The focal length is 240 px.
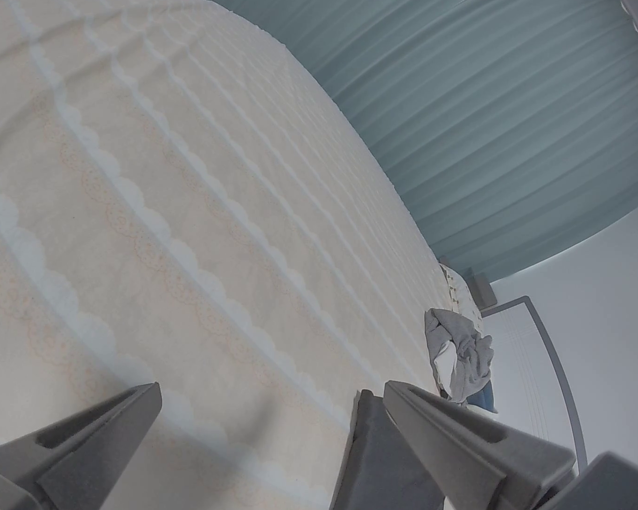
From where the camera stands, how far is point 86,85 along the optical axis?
0.119m

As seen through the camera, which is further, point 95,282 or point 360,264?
point 360,264

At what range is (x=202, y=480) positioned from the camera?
3.55 inches

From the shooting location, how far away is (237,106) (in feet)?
0.991

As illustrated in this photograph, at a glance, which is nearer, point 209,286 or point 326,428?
point 209,286

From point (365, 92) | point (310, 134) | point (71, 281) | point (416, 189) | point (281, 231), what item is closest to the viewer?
point (71, 281)

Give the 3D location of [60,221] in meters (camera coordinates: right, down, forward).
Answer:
(-0.139, -0.021, 0.085)

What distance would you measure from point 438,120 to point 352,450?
1.638 metres

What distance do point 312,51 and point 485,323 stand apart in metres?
1.973

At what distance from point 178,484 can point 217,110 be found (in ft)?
1.163

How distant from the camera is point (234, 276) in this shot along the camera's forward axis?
0.176 meters

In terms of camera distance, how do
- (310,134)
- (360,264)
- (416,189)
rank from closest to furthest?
(360,264) < (310,134) < (416,189)

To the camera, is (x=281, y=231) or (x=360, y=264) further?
(x=360, y=264)

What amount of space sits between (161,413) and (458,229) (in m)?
1.817

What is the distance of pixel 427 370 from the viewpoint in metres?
0.474

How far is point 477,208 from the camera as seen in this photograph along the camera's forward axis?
4.828ft

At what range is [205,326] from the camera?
0.138 metres

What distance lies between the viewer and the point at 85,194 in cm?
10.2

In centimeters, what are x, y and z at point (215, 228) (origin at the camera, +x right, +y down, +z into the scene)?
(-8.1, -2.2, 18.0)

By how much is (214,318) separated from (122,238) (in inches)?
3.09

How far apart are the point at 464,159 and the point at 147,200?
168.6 cm

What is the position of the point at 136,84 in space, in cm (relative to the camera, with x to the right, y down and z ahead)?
(-17.0, -17.6, 16.6)

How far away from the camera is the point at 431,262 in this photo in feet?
3.807
